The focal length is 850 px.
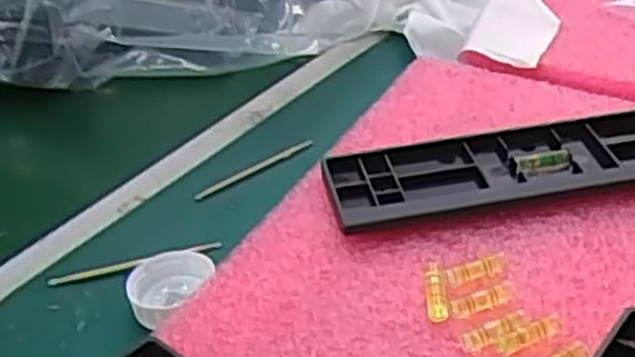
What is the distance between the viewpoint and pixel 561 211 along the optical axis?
0.30 m

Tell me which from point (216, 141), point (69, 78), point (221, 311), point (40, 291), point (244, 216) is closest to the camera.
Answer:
point (221, 311)

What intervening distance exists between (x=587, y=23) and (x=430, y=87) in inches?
3.92

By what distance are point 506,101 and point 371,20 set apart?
5.07 inches

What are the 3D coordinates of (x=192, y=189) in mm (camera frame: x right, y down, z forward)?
(-52, 5, 350)

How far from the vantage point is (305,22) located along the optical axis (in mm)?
489

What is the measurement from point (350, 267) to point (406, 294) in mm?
22

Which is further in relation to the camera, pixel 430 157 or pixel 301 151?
pixel 301 151

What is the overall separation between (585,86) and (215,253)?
0.579 feet

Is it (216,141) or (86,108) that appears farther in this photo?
(86,108)

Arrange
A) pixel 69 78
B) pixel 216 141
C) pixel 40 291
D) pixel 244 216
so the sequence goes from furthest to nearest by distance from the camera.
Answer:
pixel 69 78 → pixel 216 141 → pixel 244 216 → pixel 40 291

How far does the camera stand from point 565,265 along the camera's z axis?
10.91 inches

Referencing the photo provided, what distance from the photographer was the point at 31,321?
11.65 inches

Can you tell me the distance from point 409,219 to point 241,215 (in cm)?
8.1

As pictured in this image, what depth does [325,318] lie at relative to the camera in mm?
263

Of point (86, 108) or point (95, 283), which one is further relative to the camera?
point (86, 108)

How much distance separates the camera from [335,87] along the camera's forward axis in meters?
0.41

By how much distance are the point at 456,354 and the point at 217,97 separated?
9.95 inches

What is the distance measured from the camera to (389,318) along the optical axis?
0.26 m

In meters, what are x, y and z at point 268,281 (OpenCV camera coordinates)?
(-0.016, 0.034, 0.278)

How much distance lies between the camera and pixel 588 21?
41.7 centimetres

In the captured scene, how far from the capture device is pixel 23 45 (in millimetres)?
447

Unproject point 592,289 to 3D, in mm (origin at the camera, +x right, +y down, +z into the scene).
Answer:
(87, 35, 267)
